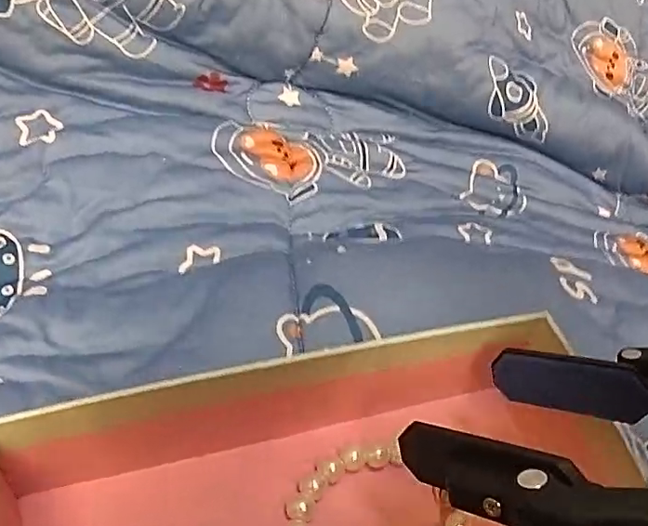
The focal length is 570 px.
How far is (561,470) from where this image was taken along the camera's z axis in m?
0.115

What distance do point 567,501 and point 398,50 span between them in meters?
0.320

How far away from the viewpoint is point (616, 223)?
0.402 metres

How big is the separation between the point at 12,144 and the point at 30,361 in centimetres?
13.3

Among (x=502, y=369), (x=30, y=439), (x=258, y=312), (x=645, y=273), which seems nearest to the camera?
(x=30, y=439)

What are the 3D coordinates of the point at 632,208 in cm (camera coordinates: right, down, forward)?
(25.6, -6.1, 42.7)

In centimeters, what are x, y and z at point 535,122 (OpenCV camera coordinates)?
(15.6, -11.0, 39.3)

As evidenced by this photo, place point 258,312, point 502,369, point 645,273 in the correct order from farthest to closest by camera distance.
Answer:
point 645,273 > point 258,312 > point 502,369

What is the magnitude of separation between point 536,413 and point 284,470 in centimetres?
10.4

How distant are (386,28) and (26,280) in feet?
0.877

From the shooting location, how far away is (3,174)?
10.28 inches

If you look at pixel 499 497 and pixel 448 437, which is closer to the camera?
pixel 499 497

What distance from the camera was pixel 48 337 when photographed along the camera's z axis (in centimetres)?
21.3

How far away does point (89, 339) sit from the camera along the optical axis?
21.6 centimetres

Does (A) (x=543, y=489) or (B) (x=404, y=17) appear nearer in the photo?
(A) (x=543, y=489)

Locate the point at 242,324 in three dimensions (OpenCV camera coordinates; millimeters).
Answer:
(-33, 25, 227)

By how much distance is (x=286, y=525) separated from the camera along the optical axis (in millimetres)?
172

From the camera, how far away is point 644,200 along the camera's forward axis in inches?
16.91

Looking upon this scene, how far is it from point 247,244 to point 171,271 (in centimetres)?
4.3

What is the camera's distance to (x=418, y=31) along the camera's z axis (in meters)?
0.359

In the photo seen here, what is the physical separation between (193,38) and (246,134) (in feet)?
0.227

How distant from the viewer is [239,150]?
0.328 metres

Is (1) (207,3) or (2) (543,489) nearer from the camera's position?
(2) (543,489)
